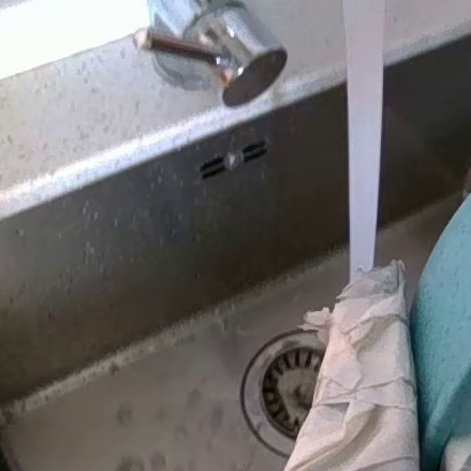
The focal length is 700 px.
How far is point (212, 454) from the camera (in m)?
0.561
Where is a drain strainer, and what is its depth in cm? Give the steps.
Pixel: (283, 367)
Edge pixels: (264, 444), (292, 332)
Size in pixels = sqrt((292 - 264)^2 + (444 - 332)^2) = 115 px
Real size: about 10.3 cm
Depth = focal length * real size / size in pixels = 700 * 10.3 / 115 = 62.7 cm
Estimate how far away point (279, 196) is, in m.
0.534
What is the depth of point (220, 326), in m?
0.611
